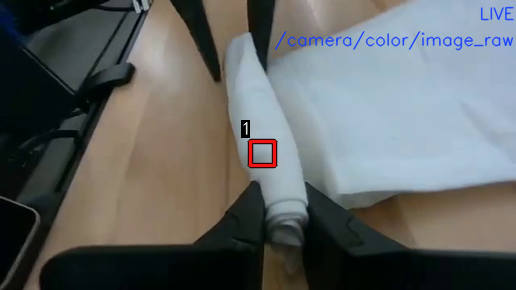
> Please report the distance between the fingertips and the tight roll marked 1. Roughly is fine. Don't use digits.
Twenty millimetres.
